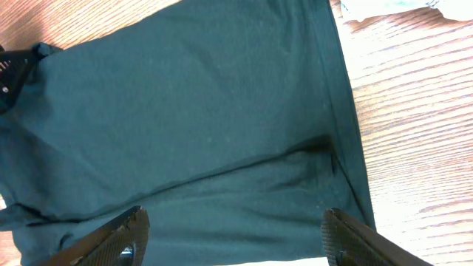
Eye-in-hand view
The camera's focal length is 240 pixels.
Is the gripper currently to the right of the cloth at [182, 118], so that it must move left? Yes.
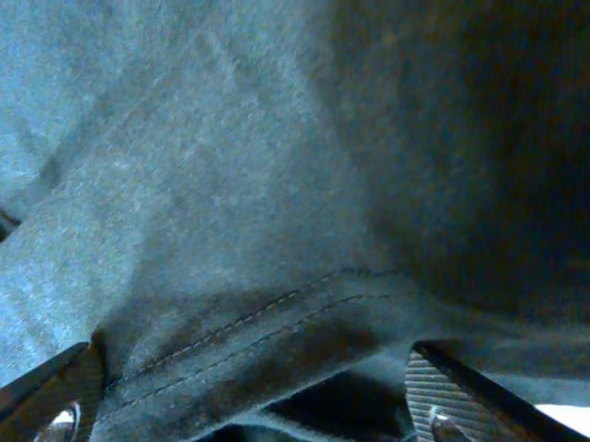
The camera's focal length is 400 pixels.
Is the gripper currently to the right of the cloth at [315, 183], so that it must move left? No.
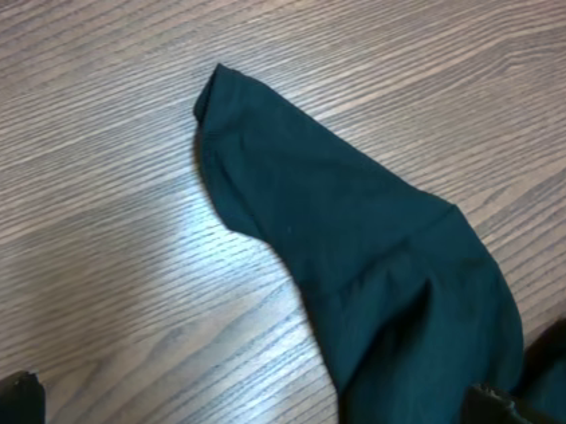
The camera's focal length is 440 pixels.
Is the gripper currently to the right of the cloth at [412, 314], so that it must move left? No.
